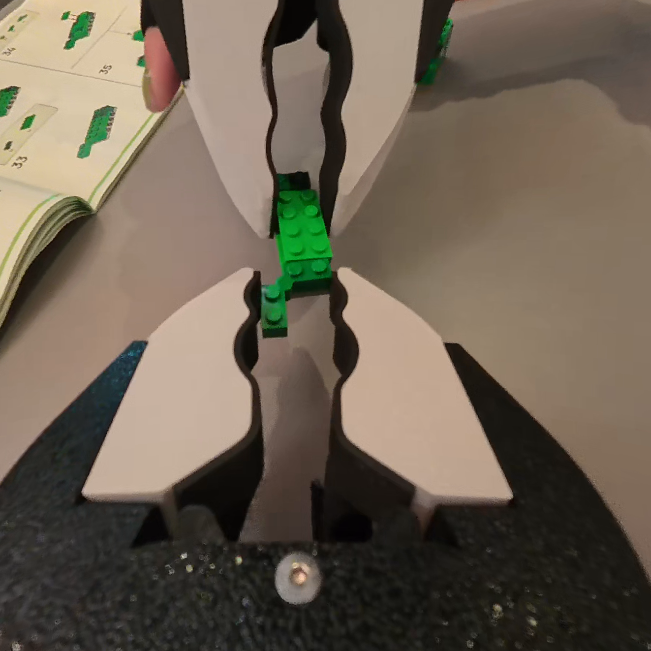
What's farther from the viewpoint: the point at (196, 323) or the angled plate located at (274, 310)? I think the angled plate located at (274, 310).
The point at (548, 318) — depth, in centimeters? It's roughly 18.9 cm from the lens.
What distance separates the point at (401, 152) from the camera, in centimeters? Roughly 22.9 cm.
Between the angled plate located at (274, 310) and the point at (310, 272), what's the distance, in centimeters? About 1.9 cm apart.
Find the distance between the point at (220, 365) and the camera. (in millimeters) Somewhere near 86 mm.
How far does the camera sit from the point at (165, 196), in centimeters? Around 21.3 cm.
